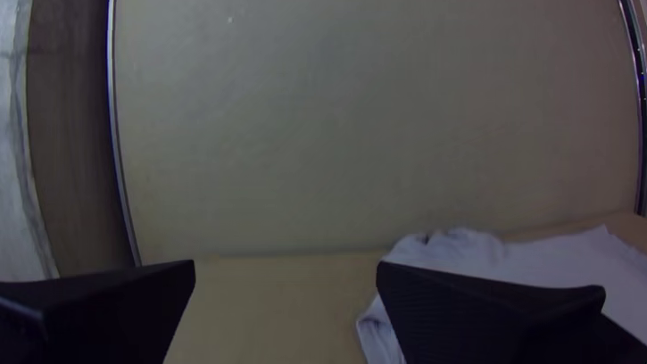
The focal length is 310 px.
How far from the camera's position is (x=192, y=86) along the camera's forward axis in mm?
541

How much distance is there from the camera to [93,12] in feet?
1.54

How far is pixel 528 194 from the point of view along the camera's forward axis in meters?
0.60

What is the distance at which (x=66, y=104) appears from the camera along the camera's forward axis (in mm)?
435

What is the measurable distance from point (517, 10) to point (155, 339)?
80.8 cm

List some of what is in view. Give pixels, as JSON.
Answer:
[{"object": "shirt", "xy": [645, 301]}]

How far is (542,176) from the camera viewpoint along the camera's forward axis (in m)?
0.59

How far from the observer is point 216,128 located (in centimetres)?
56.0

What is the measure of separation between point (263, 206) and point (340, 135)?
0.659 ft

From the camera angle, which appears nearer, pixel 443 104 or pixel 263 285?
pixel 263 285

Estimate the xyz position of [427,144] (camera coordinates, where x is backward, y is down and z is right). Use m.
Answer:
(-0.577, -0.072, 0.205)

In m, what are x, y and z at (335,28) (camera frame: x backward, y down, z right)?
(-0.533, -0.291, 0.028)

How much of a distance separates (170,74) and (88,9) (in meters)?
0.28

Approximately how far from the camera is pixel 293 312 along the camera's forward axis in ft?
1.33

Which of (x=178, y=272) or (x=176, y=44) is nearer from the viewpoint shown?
(x=178, y=272)

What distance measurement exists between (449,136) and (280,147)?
0.33 metres

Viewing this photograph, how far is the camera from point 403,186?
1.938ft

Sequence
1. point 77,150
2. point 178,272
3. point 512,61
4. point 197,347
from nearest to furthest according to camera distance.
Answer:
point 178,272 < point 197,347 < point 77,150 < point 512,61
